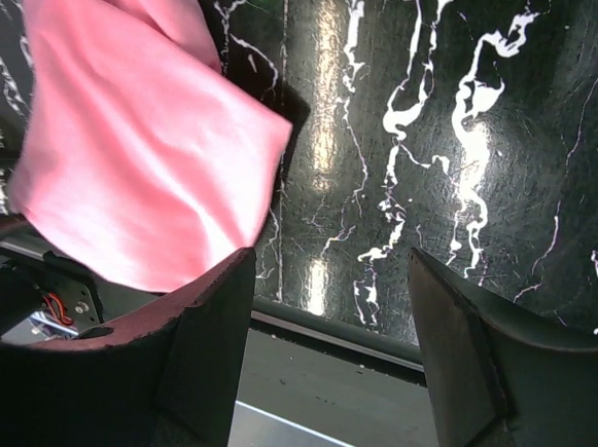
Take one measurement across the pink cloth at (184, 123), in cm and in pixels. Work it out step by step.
Actual size ≈ 15.9 cm
Edge pixels: (30, 119), (289, 127)
Size in pixels = √((289 - 30)² + (127 - 119)²) = 259 px
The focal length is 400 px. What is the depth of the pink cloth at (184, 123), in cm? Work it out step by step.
Distance = focal length · actual size / size in pixels = 400 · 15.9 / 259 = 24.6 cm
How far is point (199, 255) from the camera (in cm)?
29.2
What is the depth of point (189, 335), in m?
0.083
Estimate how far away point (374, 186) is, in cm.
26.7
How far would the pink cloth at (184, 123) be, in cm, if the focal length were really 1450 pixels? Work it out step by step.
Distance = focal length · actual size / size in pixels = 1450 · 15.9 / 259 = 89.0 cm
